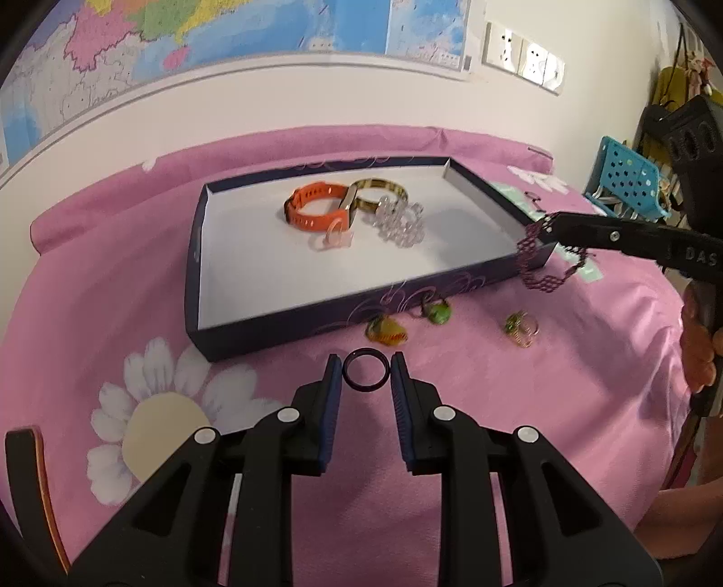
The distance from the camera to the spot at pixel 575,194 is 394 millimetres.
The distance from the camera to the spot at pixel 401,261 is 213 millimetres.
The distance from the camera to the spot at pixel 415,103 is 348 millimetres.
